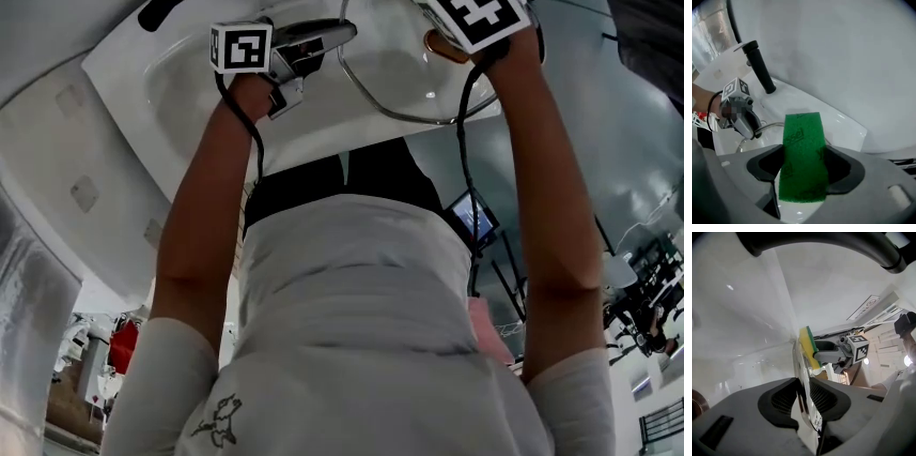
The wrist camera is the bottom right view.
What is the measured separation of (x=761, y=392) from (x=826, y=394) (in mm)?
70

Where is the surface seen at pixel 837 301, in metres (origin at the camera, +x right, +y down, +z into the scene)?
(0.128, -0.166, 0.215)

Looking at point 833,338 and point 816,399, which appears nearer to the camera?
point 816,399

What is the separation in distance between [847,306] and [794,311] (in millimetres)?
258

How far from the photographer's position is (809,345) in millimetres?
183

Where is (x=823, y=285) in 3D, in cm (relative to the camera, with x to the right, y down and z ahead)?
(5.5, -16.3, 14.5)

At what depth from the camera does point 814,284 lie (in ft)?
0.455

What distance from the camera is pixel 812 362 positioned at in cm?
20.1

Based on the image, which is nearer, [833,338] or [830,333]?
[830,333]

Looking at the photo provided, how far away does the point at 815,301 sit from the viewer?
20.1cm

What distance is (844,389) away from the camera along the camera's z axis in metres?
0.059

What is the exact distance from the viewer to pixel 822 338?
0.558 metres

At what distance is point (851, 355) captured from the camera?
168 mm

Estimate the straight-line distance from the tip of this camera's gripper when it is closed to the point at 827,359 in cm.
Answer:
10.0

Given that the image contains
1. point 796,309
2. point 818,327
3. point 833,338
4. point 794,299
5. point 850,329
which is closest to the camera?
point 794,299

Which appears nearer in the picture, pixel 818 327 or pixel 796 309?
pixel 796 309

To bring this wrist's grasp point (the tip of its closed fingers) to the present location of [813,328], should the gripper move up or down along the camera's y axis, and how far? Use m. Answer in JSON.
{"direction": "up", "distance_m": 0.156}

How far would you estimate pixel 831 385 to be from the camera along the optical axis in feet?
0.235

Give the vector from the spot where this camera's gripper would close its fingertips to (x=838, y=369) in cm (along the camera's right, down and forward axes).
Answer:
(11.5, 3.6, 9.9)

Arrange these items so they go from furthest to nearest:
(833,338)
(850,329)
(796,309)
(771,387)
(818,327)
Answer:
(833,338), (850,329), (818,327), (796,309), (771,387)

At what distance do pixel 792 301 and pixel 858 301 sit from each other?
30.6 centimetres

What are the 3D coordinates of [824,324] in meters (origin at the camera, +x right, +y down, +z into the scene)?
(0.134, -0.126, 0.410)

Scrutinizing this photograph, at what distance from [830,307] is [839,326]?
30.9cm

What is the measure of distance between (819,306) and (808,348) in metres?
0.172

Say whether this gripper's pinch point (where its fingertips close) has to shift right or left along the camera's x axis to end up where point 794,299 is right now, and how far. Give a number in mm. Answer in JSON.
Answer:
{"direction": "left", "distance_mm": 33}

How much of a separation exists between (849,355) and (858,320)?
0.499 meters

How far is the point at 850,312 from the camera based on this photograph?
0.322m
